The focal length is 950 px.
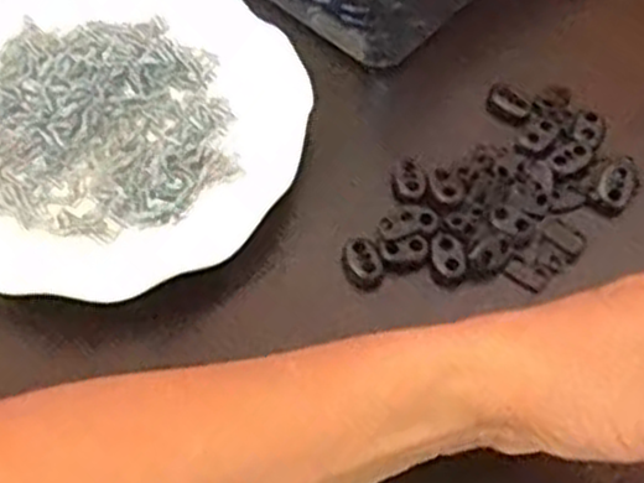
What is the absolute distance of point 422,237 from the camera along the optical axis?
0.416m

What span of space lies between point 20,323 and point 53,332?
0.015m

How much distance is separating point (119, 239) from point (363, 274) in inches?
4.15

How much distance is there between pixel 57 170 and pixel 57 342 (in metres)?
0.076

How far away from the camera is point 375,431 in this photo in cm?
31.7

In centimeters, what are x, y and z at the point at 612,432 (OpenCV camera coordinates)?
(8.9, 5.8, 31.1)

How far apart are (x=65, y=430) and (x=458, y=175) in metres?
0.211

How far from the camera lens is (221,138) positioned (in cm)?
43.0

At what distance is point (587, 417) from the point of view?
311mm

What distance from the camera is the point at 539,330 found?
0.316m

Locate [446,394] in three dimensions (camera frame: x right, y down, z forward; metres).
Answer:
(0.039, 0.048, 0.316)

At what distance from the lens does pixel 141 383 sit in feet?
1.076

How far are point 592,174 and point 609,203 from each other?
0.015m

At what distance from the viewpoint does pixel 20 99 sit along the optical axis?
43.1cm

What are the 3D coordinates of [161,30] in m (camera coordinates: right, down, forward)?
(-0.080, -0.104, 0.459)

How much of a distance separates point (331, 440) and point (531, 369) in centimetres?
6.8

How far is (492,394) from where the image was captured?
1.038 feet

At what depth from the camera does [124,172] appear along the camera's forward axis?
0.417 metres

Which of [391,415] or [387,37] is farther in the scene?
[387,37]
